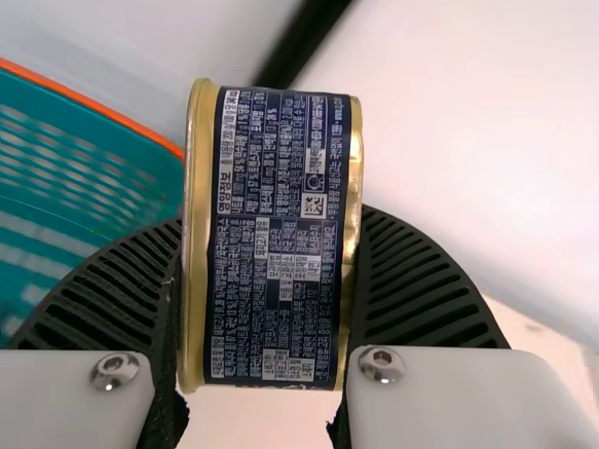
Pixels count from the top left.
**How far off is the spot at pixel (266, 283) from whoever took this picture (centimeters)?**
~10.5 cm

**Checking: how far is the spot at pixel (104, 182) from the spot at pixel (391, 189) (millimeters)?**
~372 mm

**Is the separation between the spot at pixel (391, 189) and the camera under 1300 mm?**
yes

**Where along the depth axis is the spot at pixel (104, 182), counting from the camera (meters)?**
~0.444 m

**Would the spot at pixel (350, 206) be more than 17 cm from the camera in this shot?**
no

